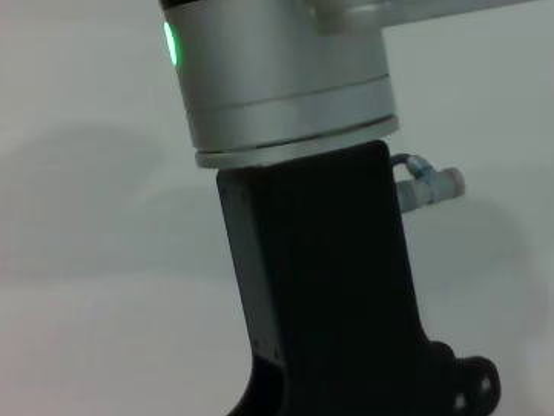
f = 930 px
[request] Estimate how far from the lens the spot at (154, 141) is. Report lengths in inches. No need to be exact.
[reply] Somewhere near 20 inches.
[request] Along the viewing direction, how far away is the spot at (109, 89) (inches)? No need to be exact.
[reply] Close to 22 inches.
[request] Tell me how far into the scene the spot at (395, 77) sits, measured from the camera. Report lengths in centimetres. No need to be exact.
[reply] I'd say 55 centimetres.
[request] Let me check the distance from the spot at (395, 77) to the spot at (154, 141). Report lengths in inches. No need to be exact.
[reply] Best guess: 6 inches.
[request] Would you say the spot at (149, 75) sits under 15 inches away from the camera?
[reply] No.
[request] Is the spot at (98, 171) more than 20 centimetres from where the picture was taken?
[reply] Yes.
